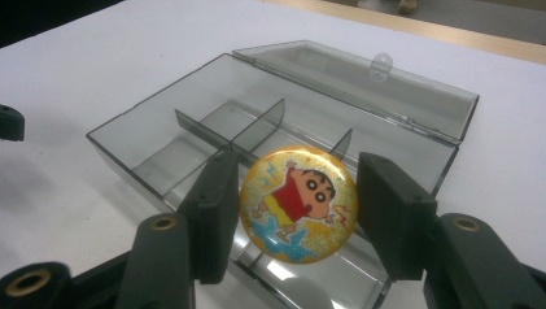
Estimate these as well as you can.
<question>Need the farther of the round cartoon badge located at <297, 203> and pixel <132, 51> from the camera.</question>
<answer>Pixel <132, 51>, I'd say.</answer>
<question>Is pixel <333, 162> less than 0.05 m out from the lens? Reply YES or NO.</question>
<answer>NO</answer>
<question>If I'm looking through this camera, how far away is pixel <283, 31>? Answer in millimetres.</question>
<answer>356 mm or so.</answer>
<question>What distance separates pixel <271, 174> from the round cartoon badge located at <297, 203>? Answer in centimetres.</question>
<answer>Roughly 1.2 cm in a straight line.</answer>
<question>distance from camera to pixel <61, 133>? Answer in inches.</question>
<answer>It's about 9.5 in away.</answer>
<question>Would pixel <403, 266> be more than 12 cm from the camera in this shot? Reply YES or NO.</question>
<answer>NO</answer>
